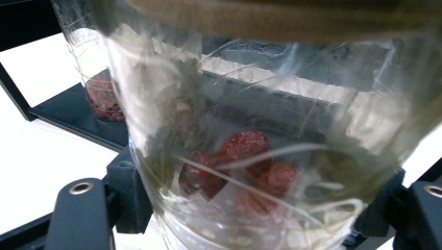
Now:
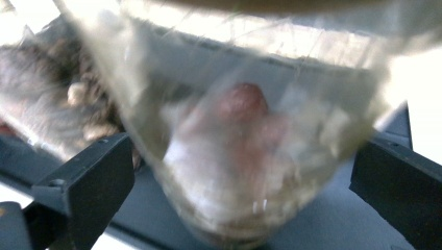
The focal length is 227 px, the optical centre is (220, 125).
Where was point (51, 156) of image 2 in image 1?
[128, 132]
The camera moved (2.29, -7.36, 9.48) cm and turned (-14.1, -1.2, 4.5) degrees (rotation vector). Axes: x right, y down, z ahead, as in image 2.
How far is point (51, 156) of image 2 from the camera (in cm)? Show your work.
Match in image 1: (128, 132)
Lens distortion: small
With the camera's turn undone = (128, 132) rotated by (14.1, 1.2, -4.5) degrees = (130, 83)
Shift in x = 130 - 51 = 79 px
Pixels from centre = 130 - 220 = -90 px
Depth = (focal length · move right - pixels from centre · move ahead) / shift = (227 · 2.29 - (-90) · 9.48) / 79 = (519.83 - (-853.2)) / 79 = 1373.03 / 79 = 17.4 cm
